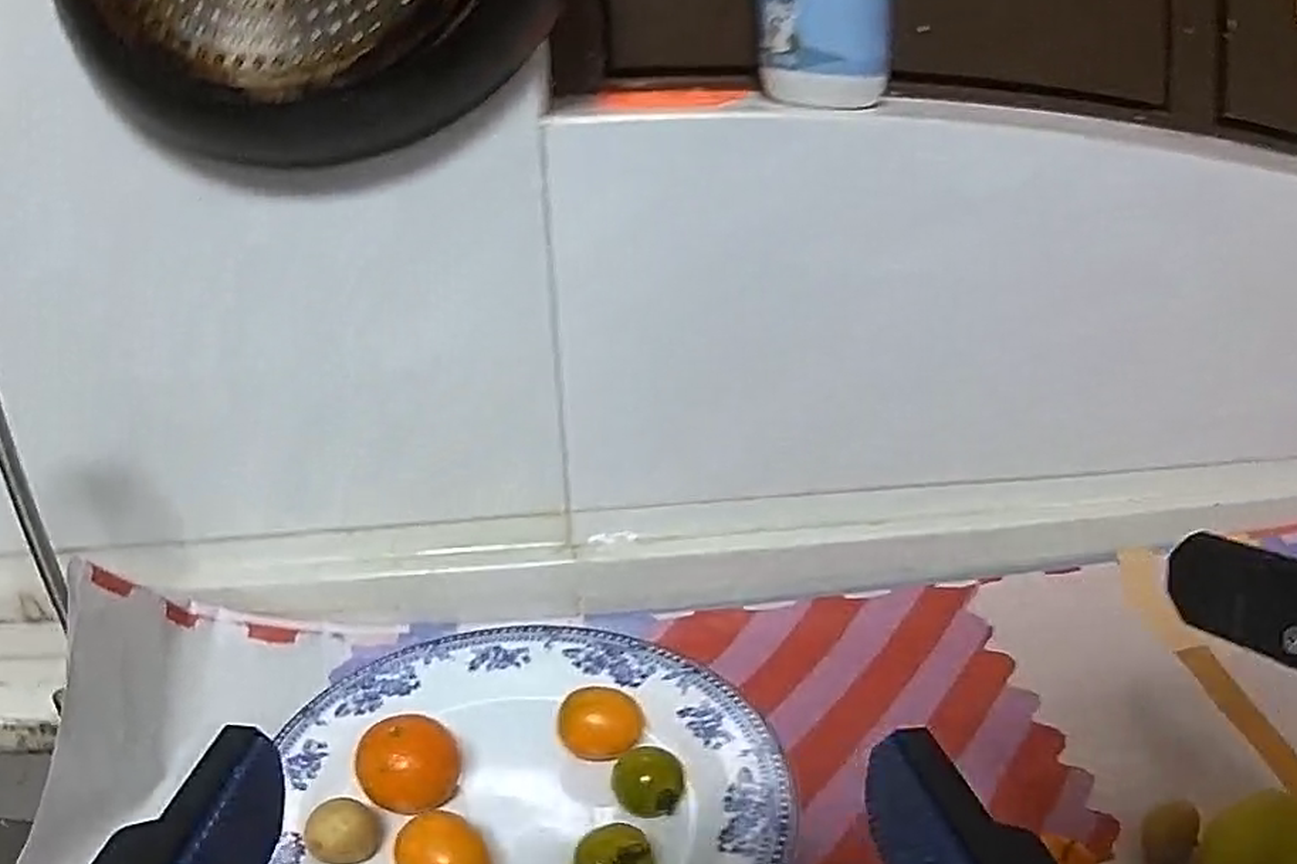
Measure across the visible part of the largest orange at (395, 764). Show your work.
True size ≈ 4.3 cm
Edge pixels: (354, 764), (463, 764)
Size in the image = 463 - 354 = 109 px
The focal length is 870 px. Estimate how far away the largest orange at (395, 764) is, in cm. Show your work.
Distance = focal length × true size / size in the image = 870 × 4.3 / 109 = 34.3 cm
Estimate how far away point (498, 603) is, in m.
0.428
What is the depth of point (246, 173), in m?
0.335
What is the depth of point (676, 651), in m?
0.410
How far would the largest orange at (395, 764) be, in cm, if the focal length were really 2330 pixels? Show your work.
Distance = focal length × true size / size in the image = 2330 × 4.3 / 109 = 91.9 cm
